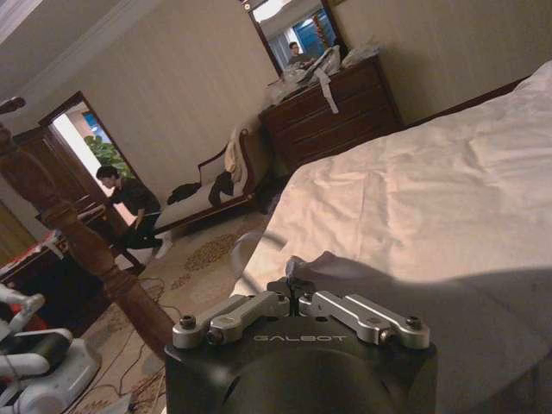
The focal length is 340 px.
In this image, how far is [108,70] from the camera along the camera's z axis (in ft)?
13.144

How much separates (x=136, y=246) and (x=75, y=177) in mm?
1816

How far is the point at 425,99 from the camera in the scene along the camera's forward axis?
3.288m

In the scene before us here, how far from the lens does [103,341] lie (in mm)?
2691

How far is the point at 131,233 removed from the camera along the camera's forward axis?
12.543 ft

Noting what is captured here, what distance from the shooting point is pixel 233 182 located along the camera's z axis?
3.472m

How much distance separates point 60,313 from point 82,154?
2604mm

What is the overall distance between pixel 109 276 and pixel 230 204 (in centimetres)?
258.6

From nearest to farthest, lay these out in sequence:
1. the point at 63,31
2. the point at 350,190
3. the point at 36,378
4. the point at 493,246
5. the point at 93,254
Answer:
the point at 493,246 < the point at 93,254 < the point at 350,190 < the point at 36,378 < the point at 63,31

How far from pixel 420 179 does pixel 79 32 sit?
13.608ft

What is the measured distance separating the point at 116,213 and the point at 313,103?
11.808 ft

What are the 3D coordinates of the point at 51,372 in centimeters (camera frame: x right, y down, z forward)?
(-137.3, 101.3, 207.6)

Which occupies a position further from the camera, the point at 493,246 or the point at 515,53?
the point at 515,53

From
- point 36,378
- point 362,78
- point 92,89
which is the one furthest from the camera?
point 92,89

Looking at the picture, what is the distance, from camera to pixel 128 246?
12.581ft

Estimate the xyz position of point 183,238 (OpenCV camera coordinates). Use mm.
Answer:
(-1081, 353, 4110)

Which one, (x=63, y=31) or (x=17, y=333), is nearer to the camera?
(x=17, y=333)

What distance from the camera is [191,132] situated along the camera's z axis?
411.6cm

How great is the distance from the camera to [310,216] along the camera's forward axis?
49.04 inches

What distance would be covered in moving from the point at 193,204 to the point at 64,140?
8.421 ft

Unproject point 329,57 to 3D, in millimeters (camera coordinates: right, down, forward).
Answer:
(507, -1336, 2944)

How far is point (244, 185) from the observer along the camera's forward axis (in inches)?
132.39

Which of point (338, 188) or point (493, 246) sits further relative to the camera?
point (338, 188)
